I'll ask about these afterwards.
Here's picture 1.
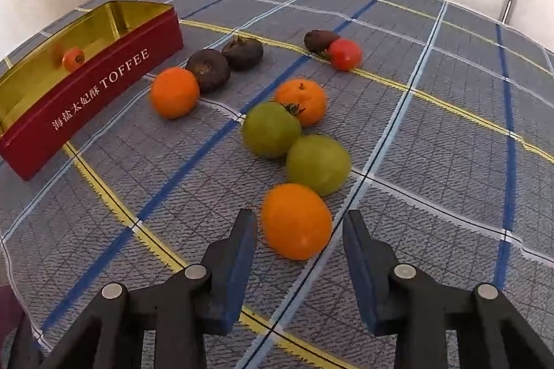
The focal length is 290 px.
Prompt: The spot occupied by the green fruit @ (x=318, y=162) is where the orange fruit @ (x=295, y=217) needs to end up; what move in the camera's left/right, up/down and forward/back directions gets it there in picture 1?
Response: Right by 1.2 cm, up by 2.4 cm and forward by 2.3 cm.

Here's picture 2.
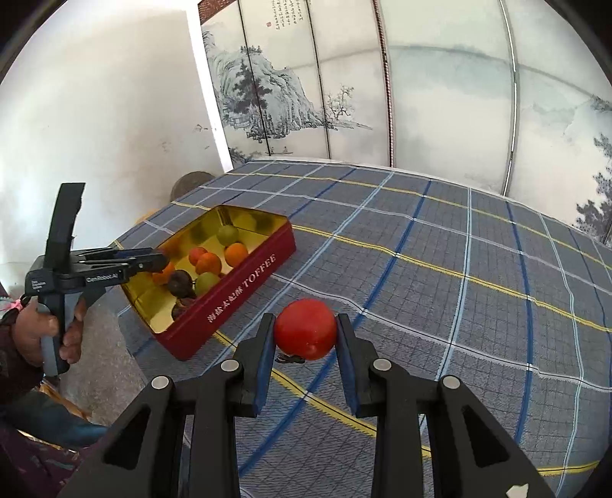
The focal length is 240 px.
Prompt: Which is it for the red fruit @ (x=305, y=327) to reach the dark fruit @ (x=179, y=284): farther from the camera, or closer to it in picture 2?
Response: Farther.

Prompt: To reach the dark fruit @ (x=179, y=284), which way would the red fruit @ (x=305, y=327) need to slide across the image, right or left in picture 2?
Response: Left.

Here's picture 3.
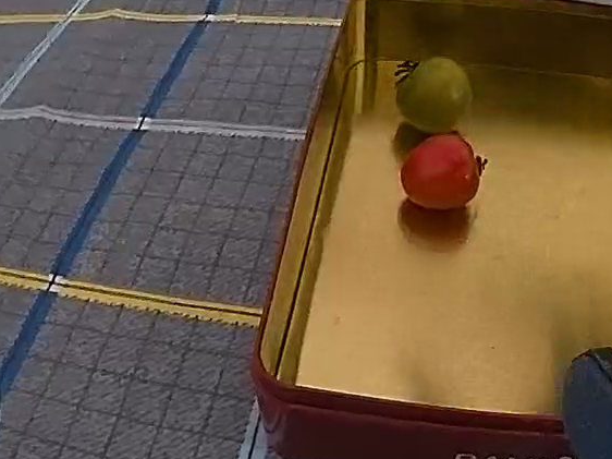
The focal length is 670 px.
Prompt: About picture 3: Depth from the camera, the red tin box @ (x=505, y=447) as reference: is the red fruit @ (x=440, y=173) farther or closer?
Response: Farther.

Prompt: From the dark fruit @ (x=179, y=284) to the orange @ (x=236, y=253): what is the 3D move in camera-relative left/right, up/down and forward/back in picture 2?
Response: Right by 7.8 cm, up by 4.3 cm and forward by 2.8 cm.

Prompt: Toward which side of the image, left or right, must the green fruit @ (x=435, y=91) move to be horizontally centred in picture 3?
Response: Left.

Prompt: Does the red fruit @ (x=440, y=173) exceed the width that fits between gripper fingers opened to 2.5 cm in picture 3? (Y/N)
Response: Y.

